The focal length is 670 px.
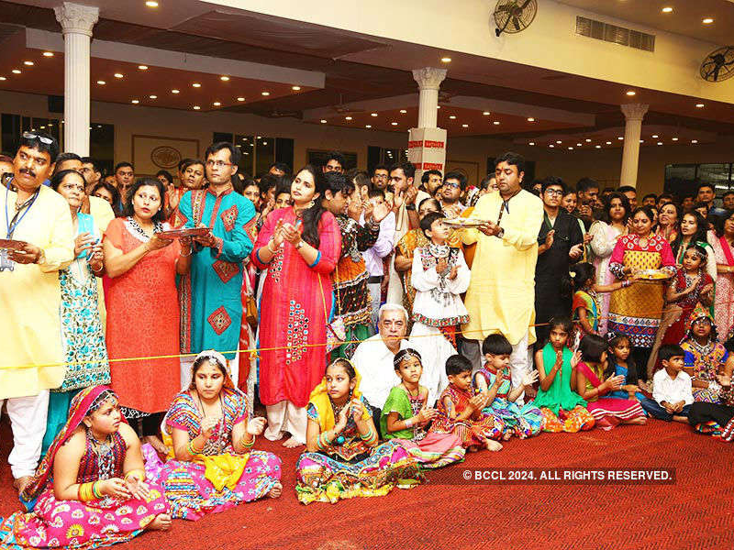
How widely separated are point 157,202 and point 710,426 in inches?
140

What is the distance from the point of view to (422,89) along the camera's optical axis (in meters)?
9.20

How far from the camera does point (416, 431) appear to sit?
365cm

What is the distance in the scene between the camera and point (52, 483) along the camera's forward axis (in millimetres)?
2704

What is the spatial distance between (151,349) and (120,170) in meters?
3.67

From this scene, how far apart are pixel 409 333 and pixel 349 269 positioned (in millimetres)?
753

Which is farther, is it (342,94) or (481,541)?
(342,94)

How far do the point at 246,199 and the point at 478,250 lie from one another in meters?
1.55

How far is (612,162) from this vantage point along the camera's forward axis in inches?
826

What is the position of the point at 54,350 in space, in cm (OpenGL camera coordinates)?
(-141, -34, -301)

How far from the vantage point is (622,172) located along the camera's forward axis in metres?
11.5

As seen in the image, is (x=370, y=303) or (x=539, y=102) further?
(x=539, y=102)

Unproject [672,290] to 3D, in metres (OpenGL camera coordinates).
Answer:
(2.32, -0.11, -5.17)

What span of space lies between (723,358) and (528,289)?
74.4 inches

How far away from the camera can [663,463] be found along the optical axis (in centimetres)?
371

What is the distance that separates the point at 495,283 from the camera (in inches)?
169

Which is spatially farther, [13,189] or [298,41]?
[298,41]

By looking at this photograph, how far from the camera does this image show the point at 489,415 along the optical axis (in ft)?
12.9

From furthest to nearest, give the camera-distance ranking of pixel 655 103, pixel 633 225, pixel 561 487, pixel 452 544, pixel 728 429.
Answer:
pixel 655 103 → pixel 633 225 → pixel 728 429 → pixel 561 487 → pixel 452 544

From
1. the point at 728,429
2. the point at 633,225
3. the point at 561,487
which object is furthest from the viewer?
the point at 633,225

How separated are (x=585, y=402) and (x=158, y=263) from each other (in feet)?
9.32

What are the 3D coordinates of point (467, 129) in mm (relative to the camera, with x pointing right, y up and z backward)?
(2582, 3743, -17397)

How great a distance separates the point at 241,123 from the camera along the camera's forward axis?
52.6ft
